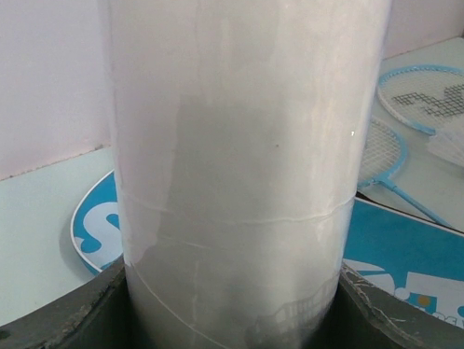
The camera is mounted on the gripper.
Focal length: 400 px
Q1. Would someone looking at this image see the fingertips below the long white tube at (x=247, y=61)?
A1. Yes

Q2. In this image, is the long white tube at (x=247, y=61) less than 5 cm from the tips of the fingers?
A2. No

